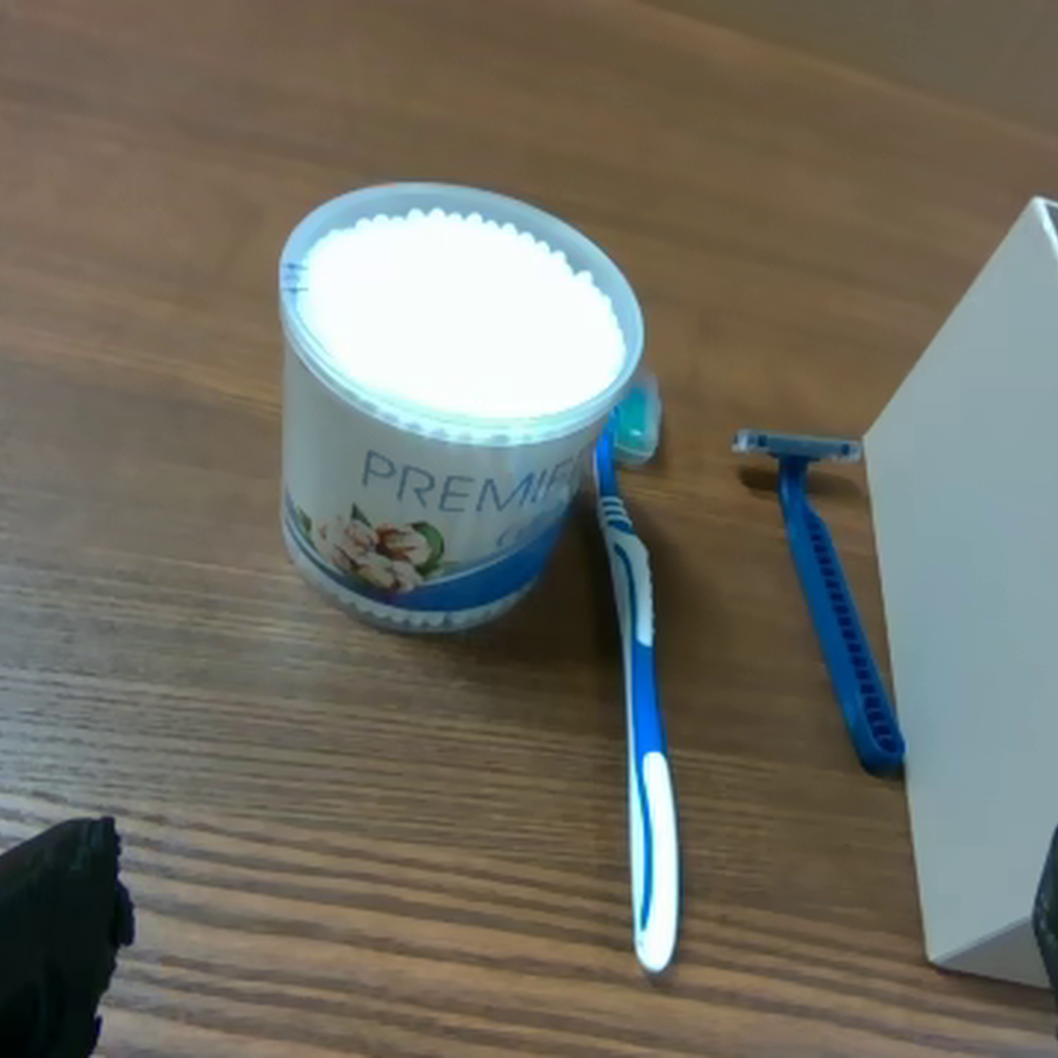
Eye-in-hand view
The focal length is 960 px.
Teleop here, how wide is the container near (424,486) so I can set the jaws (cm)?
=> About 7.1 centimeters.
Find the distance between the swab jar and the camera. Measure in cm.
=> About 21.0 centimeters.
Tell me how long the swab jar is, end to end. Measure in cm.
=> About 10.8 centimeters.
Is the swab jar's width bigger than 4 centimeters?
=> Yes.
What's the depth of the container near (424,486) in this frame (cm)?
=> About 20.1 centimeters.
